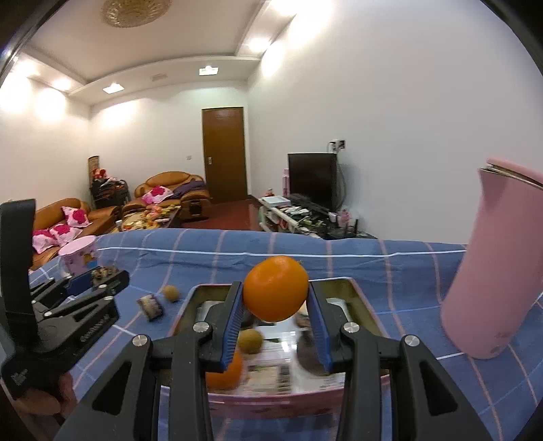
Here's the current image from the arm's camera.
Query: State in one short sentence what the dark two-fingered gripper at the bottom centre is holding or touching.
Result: It has a round orange object at its fingertips.
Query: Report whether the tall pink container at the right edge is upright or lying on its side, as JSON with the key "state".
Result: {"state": "upright"}
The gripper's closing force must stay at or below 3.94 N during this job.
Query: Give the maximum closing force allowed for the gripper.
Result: 3.94 N
Query: Would you say the pink tin box @ [272, 402] lies more than 6.4 centimeters from where the camera is? Yes or no?
Result: Yes
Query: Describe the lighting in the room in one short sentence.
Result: The room is brightly lit, with glare from the lights on the walls and ceiling.
